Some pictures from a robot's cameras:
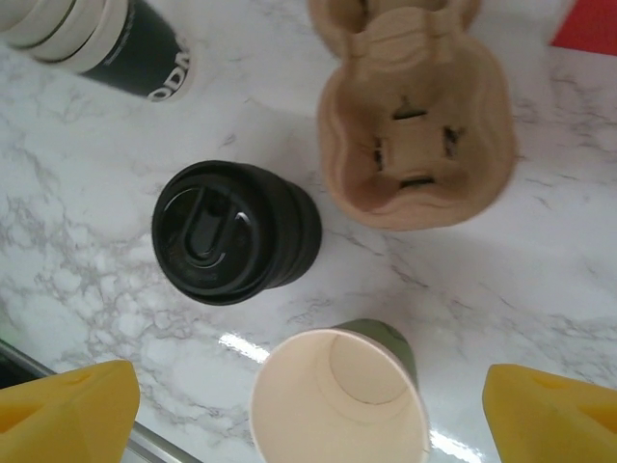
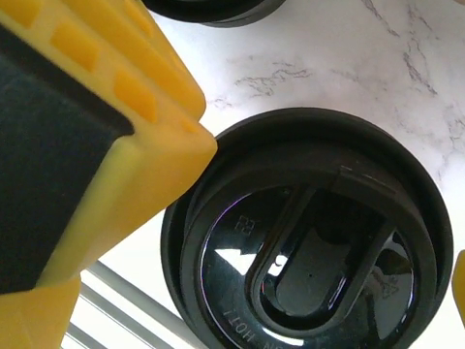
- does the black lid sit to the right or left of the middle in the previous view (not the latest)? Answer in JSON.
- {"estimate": "left"}
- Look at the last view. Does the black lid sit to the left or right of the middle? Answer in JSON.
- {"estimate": "right"}
